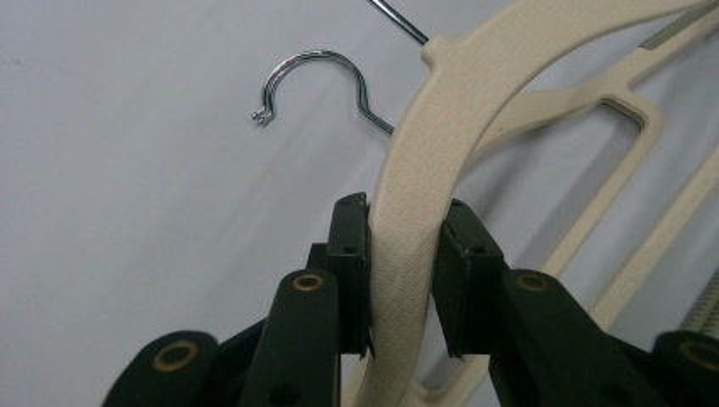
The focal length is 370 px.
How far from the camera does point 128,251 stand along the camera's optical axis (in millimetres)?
158

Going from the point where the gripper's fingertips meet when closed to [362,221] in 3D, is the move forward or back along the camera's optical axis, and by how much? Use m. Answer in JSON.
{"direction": "back", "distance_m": 0.027}

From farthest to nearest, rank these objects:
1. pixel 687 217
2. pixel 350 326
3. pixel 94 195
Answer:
pixel 94 195, pixel 687 217, pixel 350 326

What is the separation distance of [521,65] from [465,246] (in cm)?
4.2

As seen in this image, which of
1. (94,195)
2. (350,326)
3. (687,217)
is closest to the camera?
(350,326)

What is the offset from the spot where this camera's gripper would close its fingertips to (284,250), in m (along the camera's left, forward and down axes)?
(0.041, 0.039, 0.012)

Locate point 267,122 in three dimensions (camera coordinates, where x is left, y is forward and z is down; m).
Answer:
(0.044, 0.173, -0.038)

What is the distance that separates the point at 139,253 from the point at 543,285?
0.512 feet

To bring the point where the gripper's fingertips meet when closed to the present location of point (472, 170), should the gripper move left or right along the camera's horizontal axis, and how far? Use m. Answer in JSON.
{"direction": "right", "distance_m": 0.038}

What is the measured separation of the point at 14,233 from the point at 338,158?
0.492ft

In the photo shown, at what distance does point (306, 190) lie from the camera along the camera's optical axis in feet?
0.526

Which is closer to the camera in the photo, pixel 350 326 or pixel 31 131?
pixel 350 326

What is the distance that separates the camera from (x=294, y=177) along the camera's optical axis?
16.3 centimetres

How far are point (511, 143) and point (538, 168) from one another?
16 mm

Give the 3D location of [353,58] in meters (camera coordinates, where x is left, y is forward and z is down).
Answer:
(0.003, 0.182, -0.072)

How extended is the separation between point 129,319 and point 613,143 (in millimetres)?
213

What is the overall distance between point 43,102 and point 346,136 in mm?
161

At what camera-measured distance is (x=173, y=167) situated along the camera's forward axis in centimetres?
17.0

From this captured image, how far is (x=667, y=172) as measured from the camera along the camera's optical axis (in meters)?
0.149

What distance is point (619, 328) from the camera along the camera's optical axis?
13.2cm

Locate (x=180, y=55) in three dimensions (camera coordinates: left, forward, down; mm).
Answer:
(94, 192, -78)

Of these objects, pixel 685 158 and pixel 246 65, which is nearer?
pixel 685 158

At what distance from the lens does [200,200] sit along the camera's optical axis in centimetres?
16.3

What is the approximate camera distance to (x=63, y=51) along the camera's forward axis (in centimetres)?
19.9

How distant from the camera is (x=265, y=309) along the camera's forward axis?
145 millimetres

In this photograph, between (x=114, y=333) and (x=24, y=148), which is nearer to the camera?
(x=114, y=333)

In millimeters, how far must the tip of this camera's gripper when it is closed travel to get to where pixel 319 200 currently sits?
53
